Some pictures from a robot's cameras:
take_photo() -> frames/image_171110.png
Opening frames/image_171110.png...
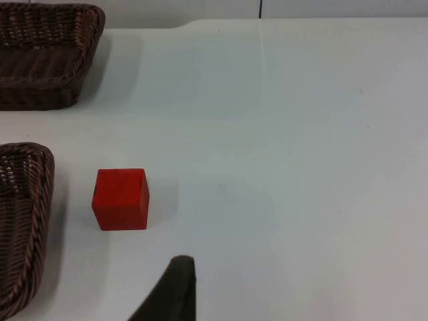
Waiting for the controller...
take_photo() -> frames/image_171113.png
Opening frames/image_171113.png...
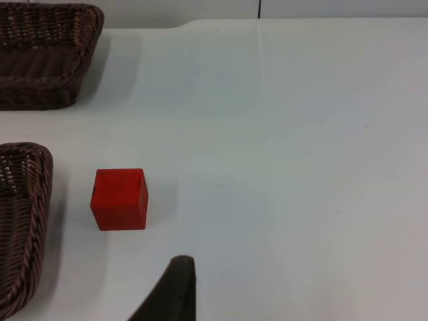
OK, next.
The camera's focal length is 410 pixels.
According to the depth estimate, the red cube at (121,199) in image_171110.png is sixteen inches from the camera.
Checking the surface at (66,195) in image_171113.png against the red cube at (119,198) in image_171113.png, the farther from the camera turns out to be the surface at (66,195) in image_171113.png.
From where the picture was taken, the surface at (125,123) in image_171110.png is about twenty-two inches away.
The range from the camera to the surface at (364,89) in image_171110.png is twenty-three inches.
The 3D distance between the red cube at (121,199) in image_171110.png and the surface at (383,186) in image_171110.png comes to twelve inches.
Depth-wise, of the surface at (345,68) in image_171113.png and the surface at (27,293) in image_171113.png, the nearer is the surface at (27,293) in image_171113.png.
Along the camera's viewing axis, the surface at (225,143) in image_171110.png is twenty-one inches out.
